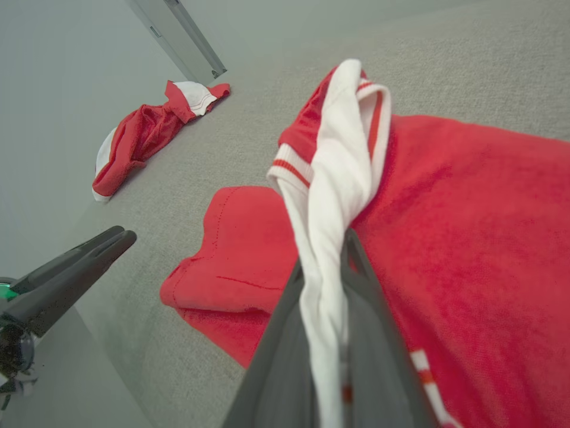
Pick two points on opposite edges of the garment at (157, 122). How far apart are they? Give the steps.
True span ≈ 19.7 cm
Edge pixels: (95, 177), (200, 85)
Span in pixels = √((200 - 95)² + (177 - 85)²) = 140 px
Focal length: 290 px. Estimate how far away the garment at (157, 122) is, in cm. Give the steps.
Depth = focal length × true span / span in pixels = 290 × 19.7 / 140 = 40.8 cm
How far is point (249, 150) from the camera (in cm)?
28.6
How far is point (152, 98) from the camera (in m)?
1.005
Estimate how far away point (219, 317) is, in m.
0.157
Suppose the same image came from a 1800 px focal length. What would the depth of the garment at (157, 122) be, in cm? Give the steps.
Depth = focal length × true span / span in pixels = 1800 × 19.7 / 140 = 253.3 cm
